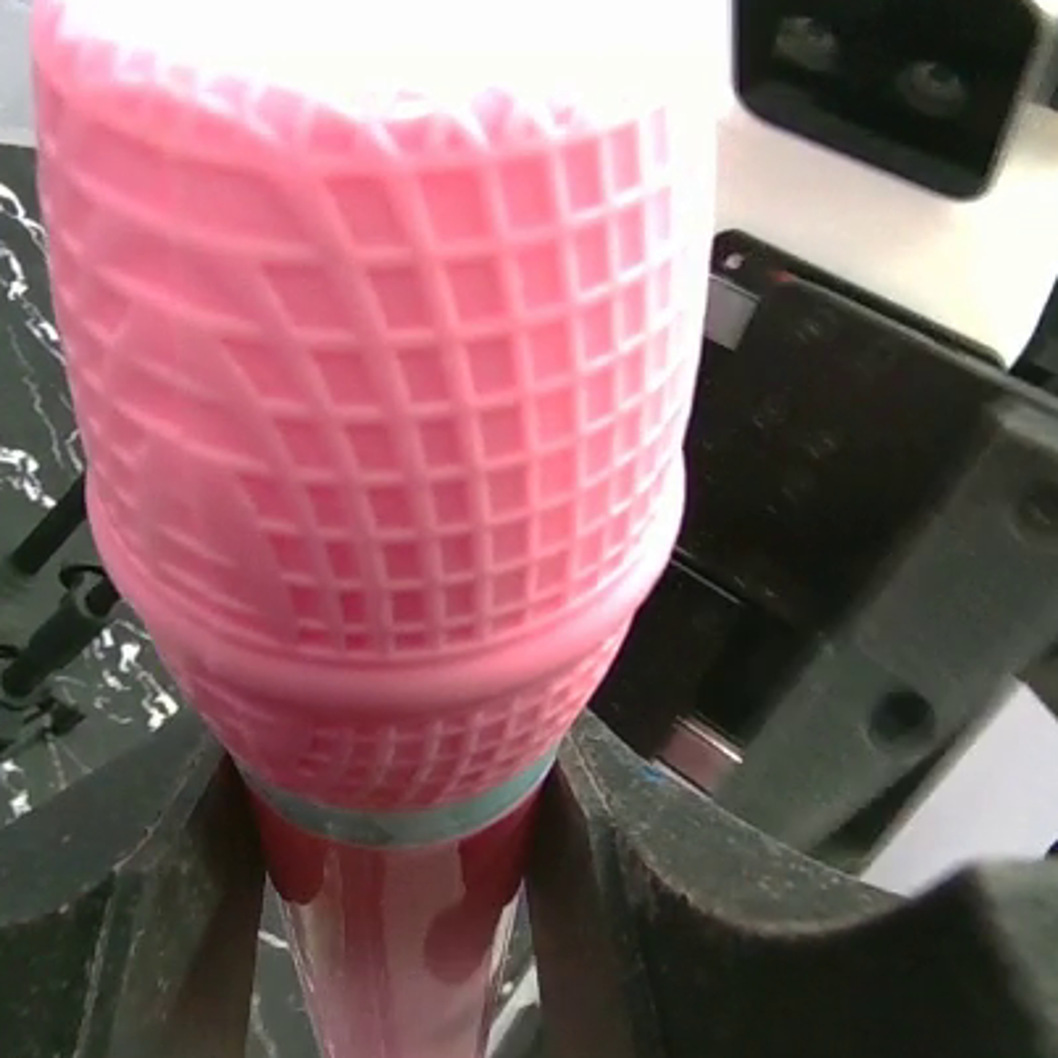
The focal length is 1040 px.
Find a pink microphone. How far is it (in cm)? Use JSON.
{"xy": [372, 175], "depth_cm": 4.9}
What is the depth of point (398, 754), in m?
0.078
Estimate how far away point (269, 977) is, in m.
0.560
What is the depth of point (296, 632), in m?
0.068
